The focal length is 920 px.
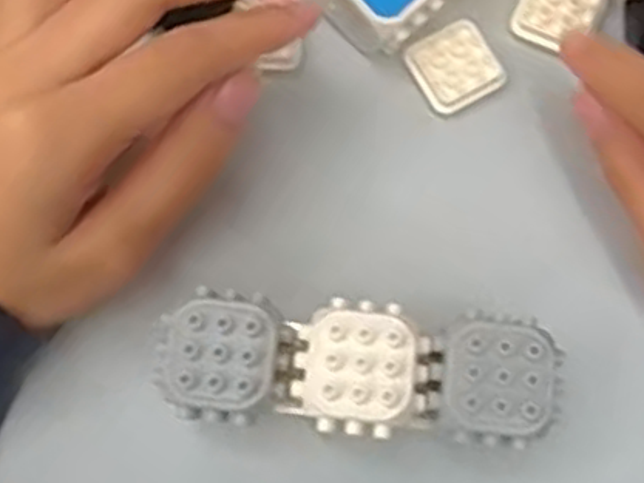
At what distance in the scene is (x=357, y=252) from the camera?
0.307 m

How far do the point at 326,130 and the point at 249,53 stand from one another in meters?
0.067

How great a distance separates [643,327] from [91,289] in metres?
0.167

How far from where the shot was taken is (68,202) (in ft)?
0.784

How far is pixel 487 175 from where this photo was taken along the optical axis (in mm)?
309

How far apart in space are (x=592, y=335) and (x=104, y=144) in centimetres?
16.1

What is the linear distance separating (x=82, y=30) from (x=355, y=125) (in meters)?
0.107

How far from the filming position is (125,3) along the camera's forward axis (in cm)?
23.7

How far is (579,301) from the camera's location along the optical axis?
294mm

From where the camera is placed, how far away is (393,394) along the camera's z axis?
0.831ft

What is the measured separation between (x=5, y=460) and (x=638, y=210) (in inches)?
8.07

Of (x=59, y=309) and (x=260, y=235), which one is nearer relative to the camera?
(x=59, y=309)

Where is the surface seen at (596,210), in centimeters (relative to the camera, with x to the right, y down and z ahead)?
(9.1, -1.0, 30.2)

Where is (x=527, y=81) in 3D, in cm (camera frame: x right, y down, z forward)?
(7.1, -5.5, 31.2)

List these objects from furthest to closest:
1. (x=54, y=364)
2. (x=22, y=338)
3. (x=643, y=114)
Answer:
(x=54, y=364)
(x=22, y=338)
(x=643, y=114)

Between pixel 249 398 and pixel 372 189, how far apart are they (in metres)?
0.090

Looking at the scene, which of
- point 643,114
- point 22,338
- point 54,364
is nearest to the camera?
point 643,114

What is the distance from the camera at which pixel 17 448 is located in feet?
0.958

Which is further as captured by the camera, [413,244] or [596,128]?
[413,244]

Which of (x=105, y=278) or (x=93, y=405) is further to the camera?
(x=93, y=405)

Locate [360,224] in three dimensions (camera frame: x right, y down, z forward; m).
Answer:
(0.013, -0.006, 0.308)

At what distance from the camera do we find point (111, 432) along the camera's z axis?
29.5cm

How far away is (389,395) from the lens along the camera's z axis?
25.3cm
